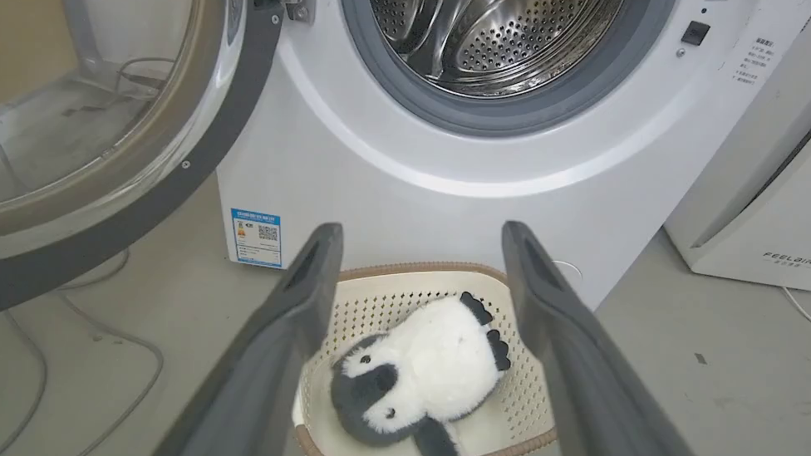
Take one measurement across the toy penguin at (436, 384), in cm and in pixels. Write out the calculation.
Real size: about 21.0 cm
Edge pixels: (349, 432), (507, 347)
Size in the image = sqrt((507 - 349)^2 + (432 - 347)^2) = 179 px
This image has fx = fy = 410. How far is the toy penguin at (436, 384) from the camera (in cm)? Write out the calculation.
Depth = focal length * real size / size in the image = 410 * 21.0 / 179 = 48.1 cm
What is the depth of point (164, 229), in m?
0.698
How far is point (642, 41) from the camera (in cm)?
42.7
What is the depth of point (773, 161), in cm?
72.9
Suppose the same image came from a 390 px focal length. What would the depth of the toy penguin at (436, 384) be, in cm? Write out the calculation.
Depth = focal length * real size / size in the image = 390 * 21.0 / 179 = 45.8 cm
